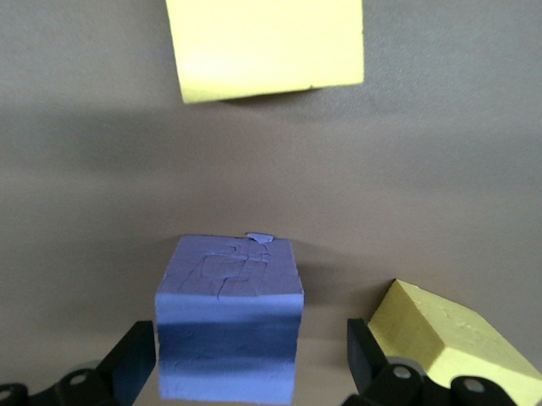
Give the depth of the purple block @ [229, 329] relative to the camera. [metres] Roughly is fine. Answer in JSON.
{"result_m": 0.14}

Give the depth of the spot at pixel [61, 39] relative to the camera. [metres] Roughly is fine. Answer in JSON.
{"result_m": 0.16}

Give the depth of the spot at pixel [364, 305] relative to the camera. [metres] Roughly is fine. Answer in JSON.
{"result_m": 0.21}

Give the depth of the spot at pixel [174, 326] relative to the camera. [metres] Roughly is fine. Answer in JSON.
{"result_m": 0.14}

Give the depth of the spot at pixel [471, 45] relative to the camera. [metres] Roughly is fine. Answer in JSON.
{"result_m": 0.16}

Give the depth of the spot at pixel [172, 295] relative to the camera. [metres] Roughly is fine. Answer in JSON.
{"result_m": 0.13}

